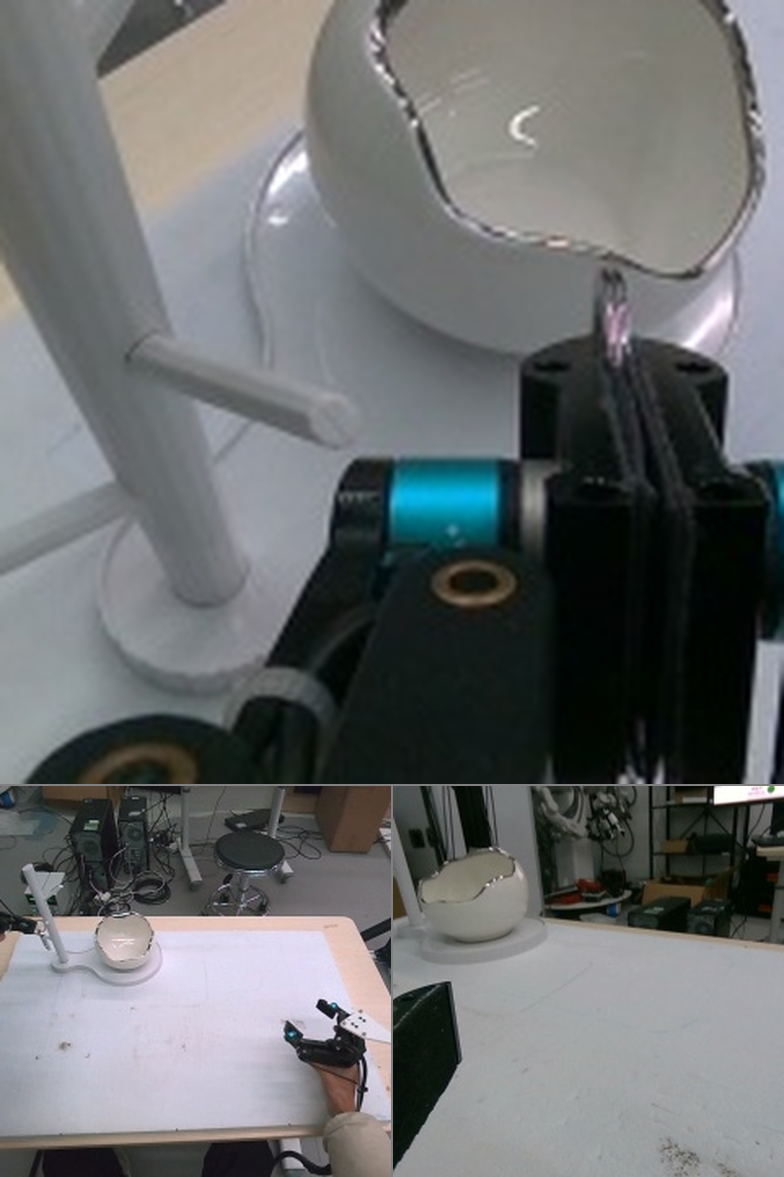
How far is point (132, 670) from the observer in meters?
0.276

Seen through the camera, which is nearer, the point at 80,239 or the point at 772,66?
the point at 80,239

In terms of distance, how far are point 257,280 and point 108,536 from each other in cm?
9.0

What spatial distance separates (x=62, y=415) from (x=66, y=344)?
15.9 centimetres

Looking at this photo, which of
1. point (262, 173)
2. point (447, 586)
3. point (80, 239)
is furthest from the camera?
point (262, 173)

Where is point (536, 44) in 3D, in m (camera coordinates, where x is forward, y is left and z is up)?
(0.313, -0.046, 0.110)

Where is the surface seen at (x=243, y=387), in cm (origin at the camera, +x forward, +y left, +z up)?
(14.5, 2.0, 0.1)

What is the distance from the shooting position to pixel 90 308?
0.157m

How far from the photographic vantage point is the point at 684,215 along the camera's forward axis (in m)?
0.311

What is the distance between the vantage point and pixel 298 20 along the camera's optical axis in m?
0.432

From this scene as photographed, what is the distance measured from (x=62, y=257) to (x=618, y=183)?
0.230 meters

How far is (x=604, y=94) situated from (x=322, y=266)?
0.108 metres

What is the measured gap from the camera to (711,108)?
304mm

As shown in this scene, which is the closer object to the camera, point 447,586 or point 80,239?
point 447,586

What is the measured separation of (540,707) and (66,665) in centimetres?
24.4

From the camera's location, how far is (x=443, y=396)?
30.8 centimetres

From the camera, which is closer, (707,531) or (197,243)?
(707,531)

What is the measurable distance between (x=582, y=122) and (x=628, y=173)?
0.91 inches

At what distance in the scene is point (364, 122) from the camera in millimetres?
249

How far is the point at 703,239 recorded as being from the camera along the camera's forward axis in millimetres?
289

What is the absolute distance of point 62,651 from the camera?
0.281 meters

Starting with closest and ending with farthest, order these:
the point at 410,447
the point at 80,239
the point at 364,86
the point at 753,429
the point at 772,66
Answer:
the point at 80,239
the point at 364,86
the point at 410,447
the point at 753,429
the point at 772,66

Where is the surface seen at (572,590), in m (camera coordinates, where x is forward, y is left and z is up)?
(0.082, -0.015, -0.016)
